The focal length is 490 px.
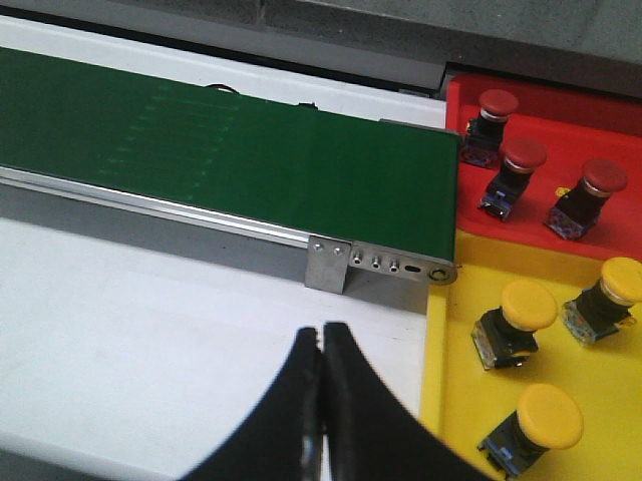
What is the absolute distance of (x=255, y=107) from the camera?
462mm

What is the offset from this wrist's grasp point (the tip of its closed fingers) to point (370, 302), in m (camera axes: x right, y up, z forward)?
(0.042, -0.030, 0.303)

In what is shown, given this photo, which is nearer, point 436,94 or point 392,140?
point 392,140

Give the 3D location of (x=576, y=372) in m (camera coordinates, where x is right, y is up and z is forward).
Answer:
(0.201, -0.112, 0.388)

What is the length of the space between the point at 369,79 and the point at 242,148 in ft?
0.862

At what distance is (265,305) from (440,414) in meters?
0.159

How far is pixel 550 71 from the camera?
0.546 metres

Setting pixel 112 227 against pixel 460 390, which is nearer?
pixel 460 390

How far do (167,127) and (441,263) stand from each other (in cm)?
26.2

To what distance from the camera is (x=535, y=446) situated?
0.974 feet

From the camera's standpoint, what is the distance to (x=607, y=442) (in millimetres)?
354

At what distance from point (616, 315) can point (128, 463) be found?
1.180 ft

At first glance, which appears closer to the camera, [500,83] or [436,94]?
[500,83]

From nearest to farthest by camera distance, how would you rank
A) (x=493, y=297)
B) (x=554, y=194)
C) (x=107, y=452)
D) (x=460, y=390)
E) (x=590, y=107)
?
(x=107, y=452) → (x=460, y=390) → (x=493, y=297) → (x=554, y=194) → (x=590, y=107)

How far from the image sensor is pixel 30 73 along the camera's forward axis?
0.471 meters

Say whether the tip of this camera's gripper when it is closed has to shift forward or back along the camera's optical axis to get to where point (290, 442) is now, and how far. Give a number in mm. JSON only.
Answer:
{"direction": "back", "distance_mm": 48}

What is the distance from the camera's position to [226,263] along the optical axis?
1.429ft

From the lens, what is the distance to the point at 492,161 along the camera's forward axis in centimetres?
52.3

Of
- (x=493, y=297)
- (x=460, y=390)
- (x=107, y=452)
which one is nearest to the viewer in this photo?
(x=107, y=452)

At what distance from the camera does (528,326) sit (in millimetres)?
330

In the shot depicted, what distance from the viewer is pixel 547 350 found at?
15.70 inches

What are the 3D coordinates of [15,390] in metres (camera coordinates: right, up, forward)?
(-0.213, -0.114, 0.351)

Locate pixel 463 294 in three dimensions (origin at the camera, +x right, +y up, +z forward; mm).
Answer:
(126, -56, 428)

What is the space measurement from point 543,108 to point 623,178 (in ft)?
0.635

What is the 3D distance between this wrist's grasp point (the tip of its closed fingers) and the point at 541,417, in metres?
0.226

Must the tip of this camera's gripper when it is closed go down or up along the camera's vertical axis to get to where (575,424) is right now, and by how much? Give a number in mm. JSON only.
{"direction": "down", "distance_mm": 80}

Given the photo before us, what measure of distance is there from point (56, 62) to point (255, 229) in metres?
0.283
